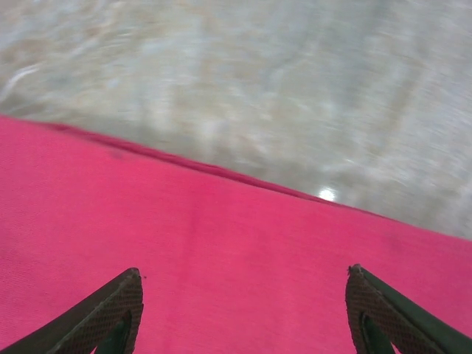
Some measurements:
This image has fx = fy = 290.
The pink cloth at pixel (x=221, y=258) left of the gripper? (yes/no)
yes
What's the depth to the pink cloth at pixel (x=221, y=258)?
22.2 centimetres
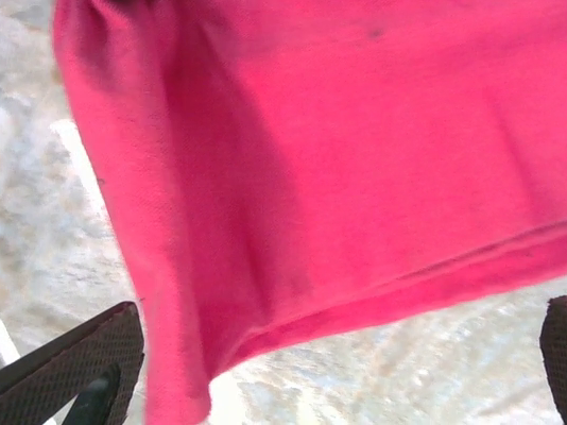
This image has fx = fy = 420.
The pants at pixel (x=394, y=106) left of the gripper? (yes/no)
no
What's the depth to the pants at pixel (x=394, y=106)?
24.2 centimetres
